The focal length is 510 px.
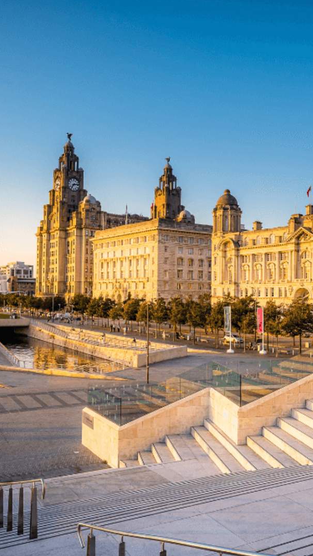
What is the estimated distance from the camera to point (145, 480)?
1439 centimetres

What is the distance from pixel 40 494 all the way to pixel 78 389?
19.6 metres

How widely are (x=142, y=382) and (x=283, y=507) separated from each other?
2573 cm

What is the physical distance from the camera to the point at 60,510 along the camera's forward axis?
1103 cm

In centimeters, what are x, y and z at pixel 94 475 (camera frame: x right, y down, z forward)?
(-183, 586, 1512)

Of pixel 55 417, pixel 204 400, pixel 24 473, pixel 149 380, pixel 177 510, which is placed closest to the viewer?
pixel 177 510

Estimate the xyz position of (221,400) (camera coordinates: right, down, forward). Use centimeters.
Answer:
(247, 466, 1939)

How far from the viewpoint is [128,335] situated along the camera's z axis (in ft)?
225

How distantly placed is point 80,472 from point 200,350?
3453 cm

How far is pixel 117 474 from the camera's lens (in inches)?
595

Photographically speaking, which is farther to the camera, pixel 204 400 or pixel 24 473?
pixel 204 400

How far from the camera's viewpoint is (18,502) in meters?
11.3

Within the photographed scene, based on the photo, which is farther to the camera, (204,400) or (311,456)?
(204,400)

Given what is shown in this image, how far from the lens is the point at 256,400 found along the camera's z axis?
18.1 metres

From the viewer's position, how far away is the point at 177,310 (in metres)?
65.6

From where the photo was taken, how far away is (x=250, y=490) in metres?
11.2

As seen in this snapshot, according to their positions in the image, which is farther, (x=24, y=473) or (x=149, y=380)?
(x=149, y=380)

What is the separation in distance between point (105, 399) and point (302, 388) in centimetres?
753

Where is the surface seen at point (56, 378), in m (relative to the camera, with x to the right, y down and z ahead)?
(-7.44, 7.44, 37.84)

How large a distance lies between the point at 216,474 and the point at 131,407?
5.26 metres

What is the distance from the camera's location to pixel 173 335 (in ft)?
213

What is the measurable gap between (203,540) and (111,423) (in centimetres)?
1084

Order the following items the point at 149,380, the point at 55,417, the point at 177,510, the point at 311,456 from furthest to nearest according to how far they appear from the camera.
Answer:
1. the point at 149,380
2. the point at 55,417
3. the point at 311,456
4. the point at 177,510
